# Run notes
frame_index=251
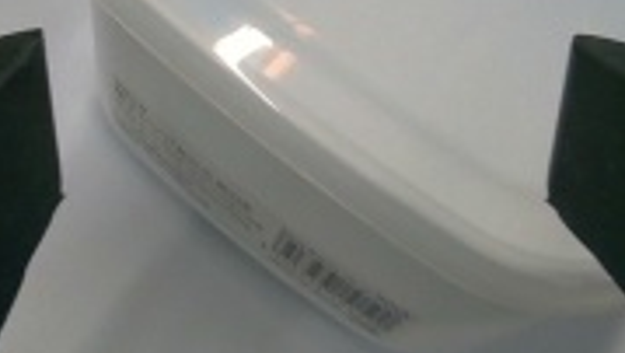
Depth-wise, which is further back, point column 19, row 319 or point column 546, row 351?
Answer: point column 546, row 351
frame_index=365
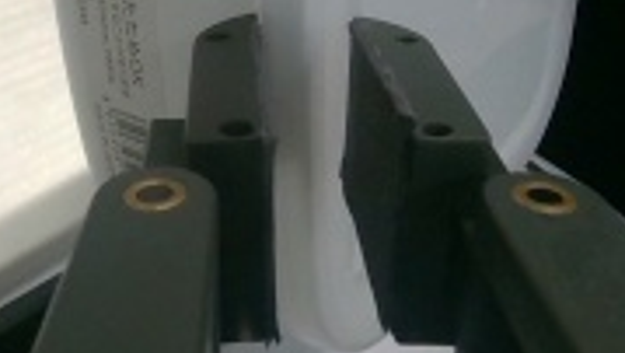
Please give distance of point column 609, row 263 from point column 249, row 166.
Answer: approximately 3.5 centimetres
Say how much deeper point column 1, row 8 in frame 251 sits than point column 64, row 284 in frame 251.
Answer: approximately 2.3 centimetres
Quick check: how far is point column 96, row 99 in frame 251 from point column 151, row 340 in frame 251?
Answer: approximately 5.6 centimetres
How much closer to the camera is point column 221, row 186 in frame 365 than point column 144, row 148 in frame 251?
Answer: 8.0 centimetres
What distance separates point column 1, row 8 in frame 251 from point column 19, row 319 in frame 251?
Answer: approximately 7.6 centimetres
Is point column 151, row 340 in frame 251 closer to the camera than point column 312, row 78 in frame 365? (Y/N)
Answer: N
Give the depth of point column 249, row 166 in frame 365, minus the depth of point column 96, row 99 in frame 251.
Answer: -9.0 centimetres
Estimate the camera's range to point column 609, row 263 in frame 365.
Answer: approximately 6.9 centimetres
